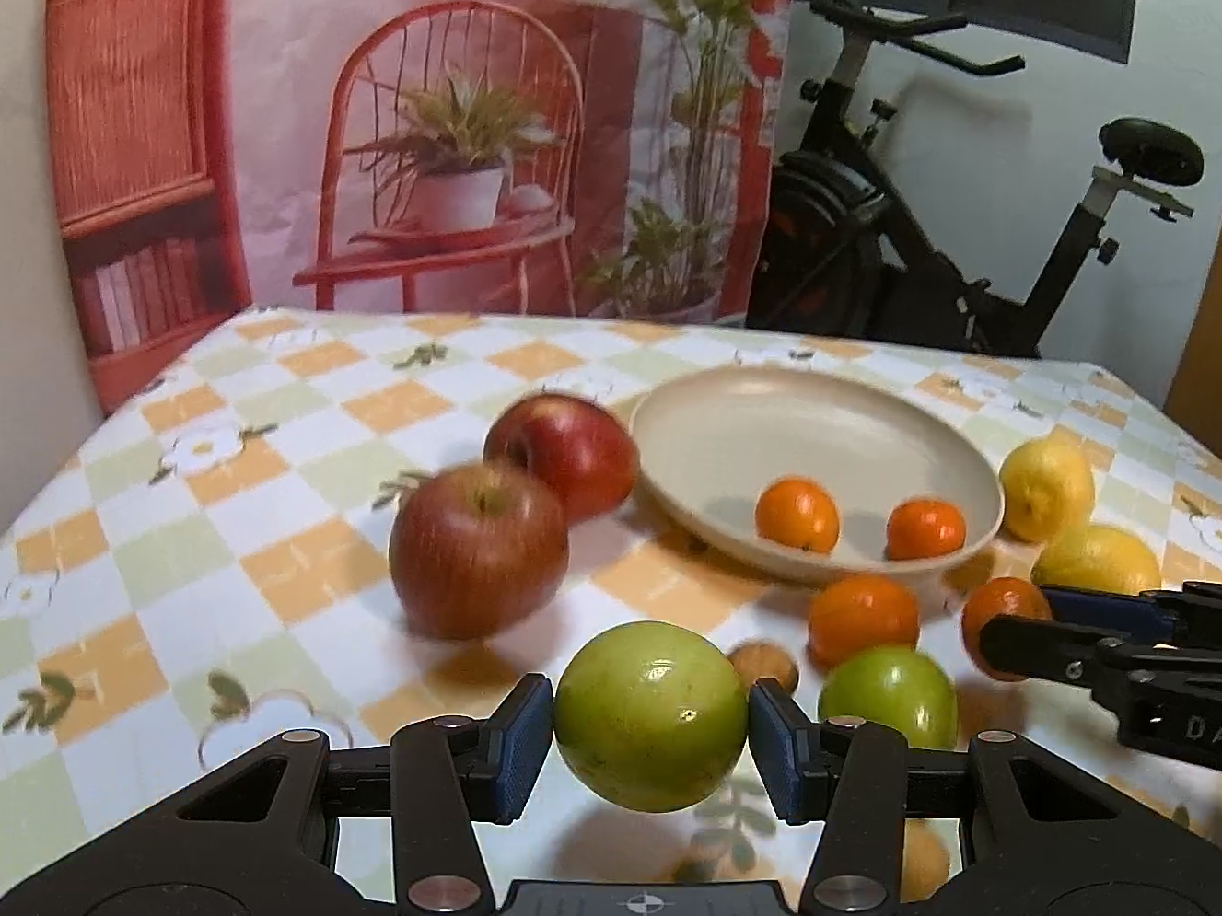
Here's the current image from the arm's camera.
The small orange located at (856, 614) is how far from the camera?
243 mm
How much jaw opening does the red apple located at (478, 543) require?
66 mm
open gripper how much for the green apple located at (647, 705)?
43 mm
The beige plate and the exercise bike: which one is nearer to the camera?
the beige plate
